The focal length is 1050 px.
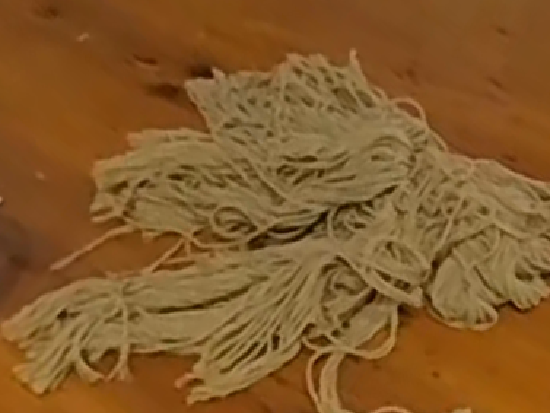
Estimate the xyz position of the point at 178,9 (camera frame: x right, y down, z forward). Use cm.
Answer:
(-6.7, -14.6, 83.4)

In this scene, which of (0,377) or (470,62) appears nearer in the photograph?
(0,377)

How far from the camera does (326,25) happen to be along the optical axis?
798 mm

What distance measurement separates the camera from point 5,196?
2.163 ft

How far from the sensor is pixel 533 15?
0.793 meters

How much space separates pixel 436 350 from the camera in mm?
537

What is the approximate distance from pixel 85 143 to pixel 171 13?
17.3 centimetres

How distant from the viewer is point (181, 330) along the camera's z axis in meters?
0.545

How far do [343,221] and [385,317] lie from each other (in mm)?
58

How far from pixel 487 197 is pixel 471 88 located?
0.183 metres

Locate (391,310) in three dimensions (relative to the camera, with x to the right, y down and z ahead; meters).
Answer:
(0.060, 0.054, 0.546)

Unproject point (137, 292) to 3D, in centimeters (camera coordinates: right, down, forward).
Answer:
(-6.8, 4.5, 56.9)

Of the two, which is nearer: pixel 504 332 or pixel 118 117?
pixel 504 332

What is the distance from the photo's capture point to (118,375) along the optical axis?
21.06 inches

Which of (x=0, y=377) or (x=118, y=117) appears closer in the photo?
(x=0, y=377)

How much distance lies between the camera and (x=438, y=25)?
0.811 metres

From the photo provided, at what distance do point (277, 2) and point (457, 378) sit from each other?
1.311ft

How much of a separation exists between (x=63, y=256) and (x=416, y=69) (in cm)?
27.9

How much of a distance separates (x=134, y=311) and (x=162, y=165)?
10.7 cm

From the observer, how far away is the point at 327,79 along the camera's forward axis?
70.3 cm

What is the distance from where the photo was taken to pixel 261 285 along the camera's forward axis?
549mm
